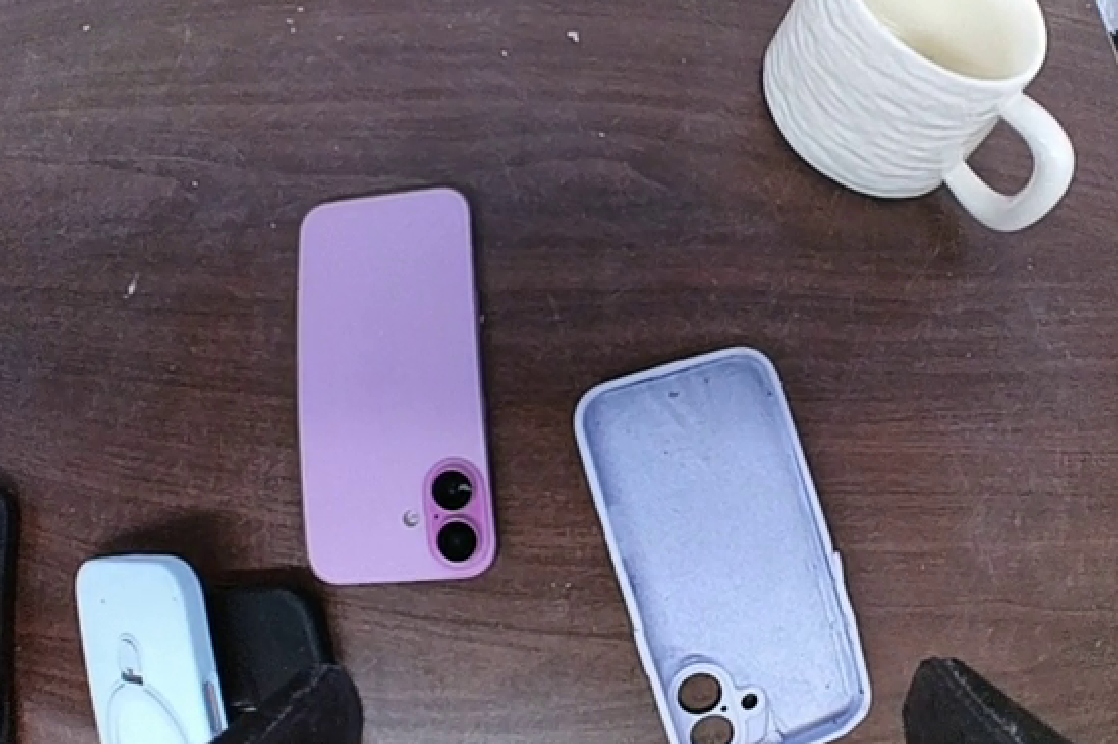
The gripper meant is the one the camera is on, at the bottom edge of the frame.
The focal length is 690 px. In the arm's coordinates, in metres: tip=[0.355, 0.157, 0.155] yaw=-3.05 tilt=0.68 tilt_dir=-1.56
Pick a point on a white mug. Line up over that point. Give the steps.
White mug: pixel (876, 31)
Spot straight below the gripper: (604, 610)
Error right in the image: about 0.089 m
Error up in the image: about 0.180 m
Image right, in the arm's axes = (cos(yaw), sin(yaw)) = (cos(-3.05), sin(-3.05)) = (-0.996, -0.091)
Image up, in the arm's axes = (-sin(yaw), cos(yaw)) = (0.091, -0.996)
Move = error right * image right + error up * image up = 0.089 * (-0.996, -0.091) + 0.180 * (0.091, -0.996) = (-0.072, -0.187) m
Target = tip + move = (0.355, 0.157) + (-0.072, -0.187) = (0.283, -0.030) m
Length of the move = sqrt((-0.072)^2 + (-0.187)^2) = 0.200 m
Lined up to begin with (within 0.02 m)? 0.200 >= 0.02, so no
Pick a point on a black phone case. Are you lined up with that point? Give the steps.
Black phone case: pixel (267, 628)
Spot straight below the gripper: (604, 610)
Error right in the image: about -0.122 m
Error up in the image: about -0.011 m
Image right, in the arm's axes = (cos(yaw), sin(yaw)) = (cos(-3.05), sin(-3.05)) = (-0.996, -0.091)
Image up, in the arm's axes = (-sin(yaw), cos(yaw)) = (0.091, -0.996)
Move = error right * image right + error up * image up = -0.122 * (-0.996, -0.091) + (-0.011) * (0.091, -0.996) = (0.121, 0.022) m
Target = tip + move = (0.355, 0.157) + (0.121, 0.022) = (0.476, 0.179) m
Length of the move = sqrt(0.121^2 + 0.022^2) = 0.123 m
Lined up (within 0.02 m)? 0.123 >= 0.02, so no
